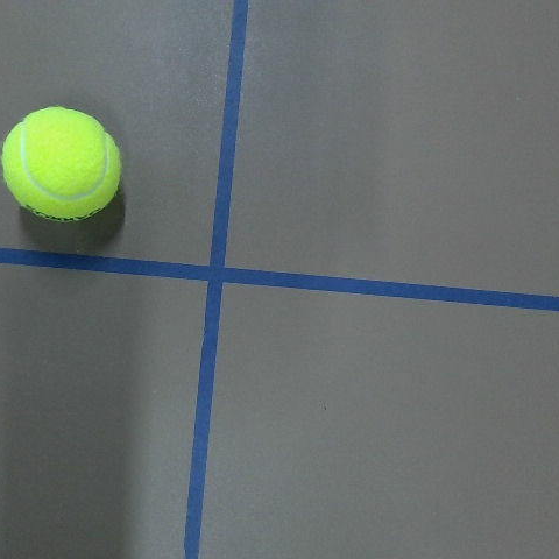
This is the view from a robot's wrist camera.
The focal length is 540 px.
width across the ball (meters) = 0.07
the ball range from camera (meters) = 0.30
